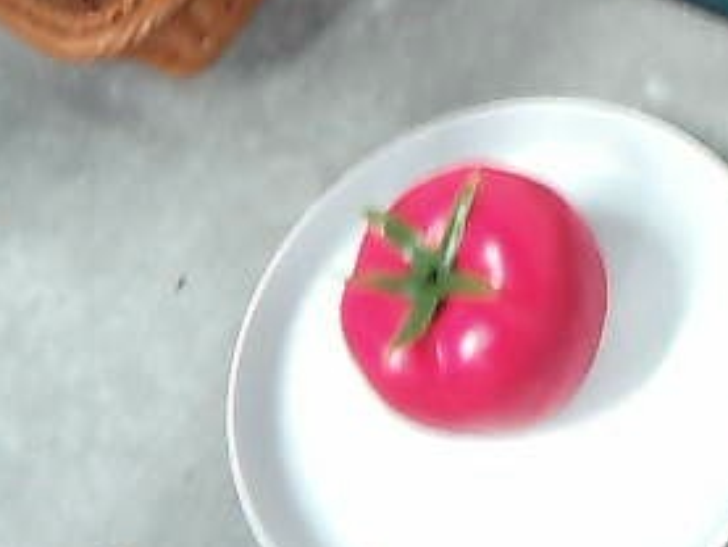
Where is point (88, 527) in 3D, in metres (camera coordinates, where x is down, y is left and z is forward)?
(0.088, 0.095, 0.422)

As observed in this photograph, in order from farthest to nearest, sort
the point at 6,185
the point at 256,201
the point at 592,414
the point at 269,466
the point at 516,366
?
the point at 6,185 > the point at 256,201 > the point at 269,466 > the point at 592,414 > the point at 516,366

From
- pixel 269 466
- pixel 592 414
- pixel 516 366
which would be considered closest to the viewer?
pixel 516 366

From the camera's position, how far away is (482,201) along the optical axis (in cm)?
33.8

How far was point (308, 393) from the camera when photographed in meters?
0.41

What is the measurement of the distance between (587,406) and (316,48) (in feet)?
0.64

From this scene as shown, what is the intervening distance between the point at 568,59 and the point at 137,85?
0.608 feet

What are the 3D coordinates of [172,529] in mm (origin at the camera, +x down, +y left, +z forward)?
(87, 64, 409)

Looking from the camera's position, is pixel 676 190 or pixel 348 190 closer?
pixel 676 190

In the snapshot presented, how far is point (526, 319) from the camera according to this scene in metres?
0.33

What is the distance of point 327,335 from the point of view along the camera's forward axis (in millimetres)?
413

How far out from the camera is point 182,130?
0.49m

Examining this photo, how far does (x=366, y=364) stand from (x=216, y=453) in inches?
3.77

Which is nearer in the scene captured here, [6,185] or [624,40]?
[624,40]

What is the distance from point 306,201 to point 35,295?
11.6cm

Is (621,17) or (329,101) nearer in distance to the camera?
(621,17)

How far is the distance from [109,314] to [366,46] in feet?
0.47

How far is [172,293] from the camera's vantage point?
1.489 feet

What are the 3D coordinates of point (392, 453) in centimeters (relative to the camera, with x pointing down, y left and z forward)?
(5.9, -0.9, 38.4)

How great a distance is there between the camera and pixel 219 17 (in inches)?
18.90

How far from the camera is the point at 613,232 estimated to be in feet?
1.27

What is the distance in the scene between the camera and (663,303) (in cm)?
36.8

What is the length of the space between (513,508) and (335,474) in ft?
0.21
